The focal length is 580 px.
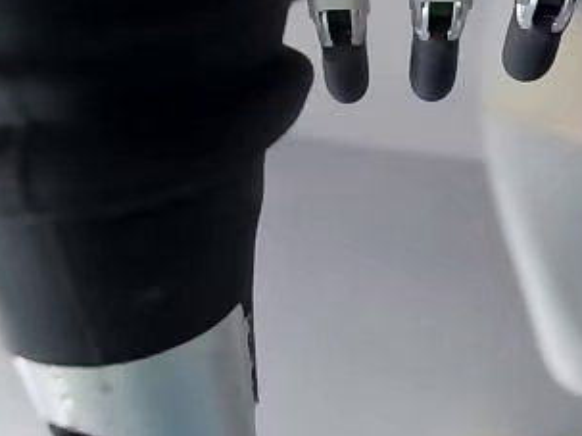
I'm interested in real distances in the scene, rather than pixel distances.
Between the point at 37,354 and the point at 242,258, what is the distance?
0.079 ft

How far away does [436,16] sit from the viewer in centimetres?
14.9

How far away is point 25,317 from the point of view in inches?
2.46

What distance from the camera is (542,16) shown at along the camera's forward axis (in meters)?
0.143

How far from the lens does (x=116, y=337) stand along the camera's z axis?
0.064m

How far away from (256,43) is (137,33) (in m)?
0.013

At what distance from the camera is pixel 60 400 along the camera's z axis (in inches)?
2.69

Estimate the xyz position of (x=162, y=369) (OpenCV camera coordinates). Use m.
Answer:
(-0.014, 0.017, 0.067)

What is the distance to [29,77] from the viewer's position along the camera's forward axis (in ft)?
0.167

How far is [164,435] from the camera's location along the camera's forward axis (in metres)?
0.071

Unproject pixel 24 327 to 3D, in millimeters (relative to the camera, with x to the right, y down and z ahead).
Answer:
(-28, 11, 63)

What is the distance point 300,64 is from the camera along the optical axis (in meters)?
0.066

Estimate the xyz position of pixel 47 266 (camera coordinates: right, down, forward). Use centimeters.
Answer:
(-2.3, 0.5, 5.9)

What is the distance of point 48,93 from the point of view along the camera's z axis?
0.052 metres

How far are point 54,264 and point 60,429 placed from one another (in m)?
0.025
